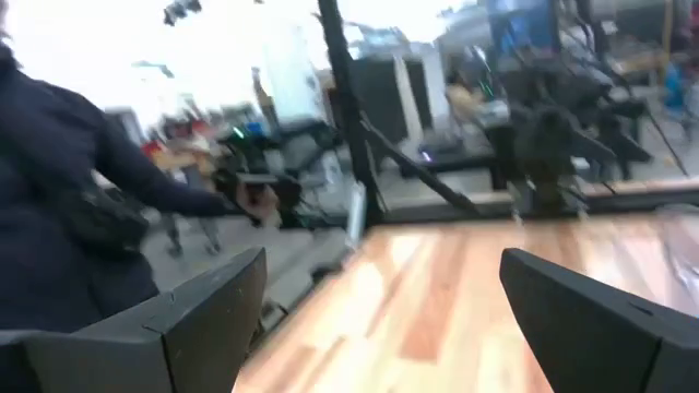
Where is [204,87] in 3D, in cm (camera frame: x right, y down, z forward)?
(-151.5, -114.6, 367.3)

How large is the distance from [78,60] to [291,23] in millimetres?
2009

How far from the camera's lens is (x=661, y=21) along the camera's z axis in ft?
12.622

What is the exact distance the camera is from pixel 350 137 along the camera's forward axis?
76.0 cm

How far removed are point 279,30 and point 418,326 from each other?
3.816 metres

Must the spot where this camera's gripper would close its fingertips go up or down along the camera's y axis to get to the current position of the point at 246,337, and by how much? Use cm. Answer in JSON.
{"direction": "down", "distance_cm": 1.8}

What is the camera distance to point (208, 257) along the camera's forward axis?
326.1cm

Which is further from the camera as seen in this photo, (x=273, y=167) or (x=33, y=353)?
(x=273, y=167)

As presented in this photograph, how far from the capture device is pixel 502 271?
10.8 cm

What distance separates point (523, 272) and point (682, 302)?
0.422 m

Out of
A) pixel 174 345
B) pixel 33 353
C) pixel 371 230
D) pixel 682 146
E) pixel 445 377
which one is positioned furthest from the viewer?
pixel 682 146

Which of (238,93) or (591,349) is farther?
(238,93)

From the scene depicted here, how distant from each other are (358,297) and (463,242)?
0.729ft

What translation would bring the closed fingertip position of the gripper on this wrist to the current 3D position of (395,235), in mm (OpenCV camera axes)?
(82, 58, 621)

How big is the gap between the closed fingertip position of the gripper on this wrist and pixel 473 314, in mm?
374

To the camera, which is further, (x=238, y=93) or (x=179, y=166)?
(x=238, y=93)

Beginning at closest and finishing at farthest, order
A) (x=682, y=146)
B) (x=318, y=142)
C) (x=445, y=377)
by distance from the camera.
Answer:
(x=445, y=377) < (x=318, y=142) < (x=682, y=146)

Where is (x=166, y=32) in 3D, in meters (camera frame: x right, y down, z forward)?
(-1.792, -1.616, 3.425)

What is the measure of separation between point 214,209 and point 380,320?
1.586 feet

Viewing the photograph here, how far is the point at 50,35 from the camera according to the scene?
3.100 m

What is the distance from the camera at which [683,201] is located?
56.2 cm

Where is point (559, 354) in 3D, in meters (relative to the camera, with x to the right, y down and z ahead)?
(0.048, 0.036, 0.081)

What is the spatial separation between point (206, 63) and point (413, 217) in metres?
3.544

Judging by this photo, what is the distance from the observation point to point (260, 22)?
3.564 m

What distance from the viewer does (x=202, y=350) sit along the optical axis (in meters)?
0.071

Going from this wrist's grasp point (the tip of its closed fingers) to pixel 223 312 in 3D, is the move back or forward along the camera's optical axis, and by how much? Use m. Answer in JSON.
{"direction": "back", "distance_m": 0.031}

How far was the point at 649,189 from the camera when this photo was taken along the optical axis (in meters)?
0.631
